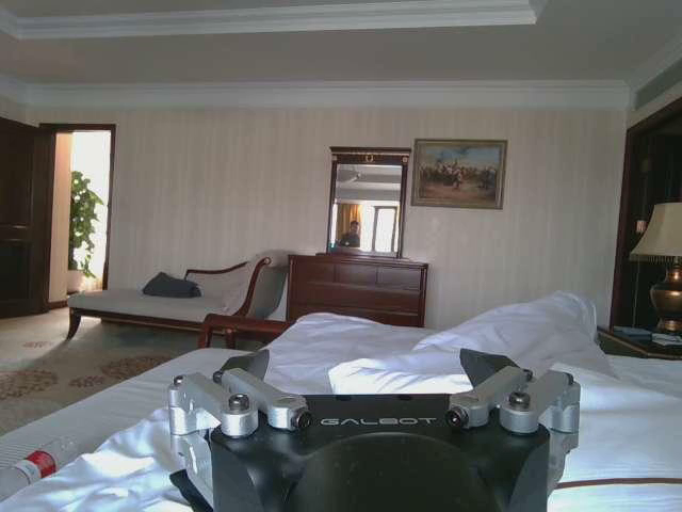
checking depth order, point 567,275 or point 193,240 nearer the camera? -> point 567,275
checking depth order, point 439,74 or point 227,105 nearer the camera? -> point 439,74
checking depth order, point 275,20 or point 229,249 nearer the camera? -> point 275,20
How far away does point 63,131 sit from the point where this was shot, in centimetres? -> 440
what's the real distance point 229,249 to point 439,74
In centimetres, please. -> 247
